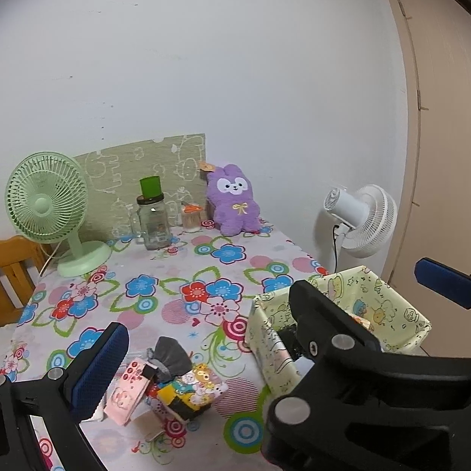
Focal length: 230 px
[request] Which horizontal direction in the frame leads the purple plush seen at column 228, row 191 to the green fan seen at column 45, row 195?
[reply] left
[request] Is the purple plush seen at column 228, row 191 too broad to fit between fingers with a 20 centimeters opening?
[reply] no
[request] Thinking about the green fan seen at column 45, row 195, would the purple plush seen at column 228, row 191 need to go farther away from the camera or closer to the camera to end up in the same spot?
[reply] closer
